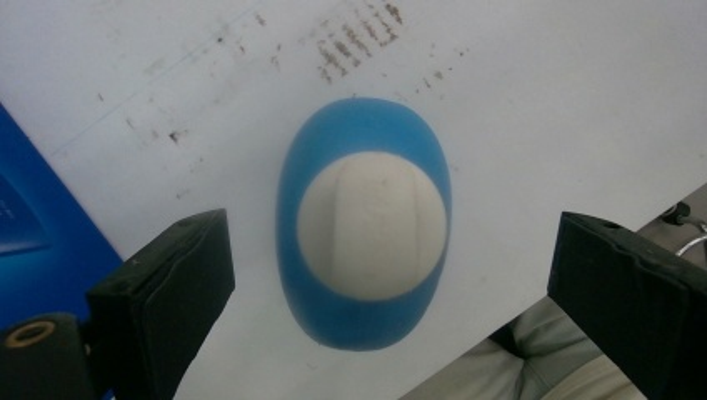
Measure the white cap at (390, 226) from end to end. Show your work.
True size: about 3.2 cm
Opposite edges: (297, 226), (446, 226)
Apparent size = 446 - 297 = 149 px
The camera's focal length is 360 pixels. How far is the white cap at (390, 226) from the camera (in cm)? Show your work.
Depth = focal length * true size / apparent size = 360 * 3.2 / 149 = 7.7 cm
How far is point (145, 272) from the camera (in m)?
0.067
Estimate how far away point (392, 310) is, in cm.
9.6
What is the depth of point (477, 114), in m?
0.266
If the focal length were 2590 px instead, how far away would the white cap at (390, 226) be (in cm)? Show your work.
Depth = focal length * true size / apparent size = 2590 * 3.2 / 149 = 55.6 cm
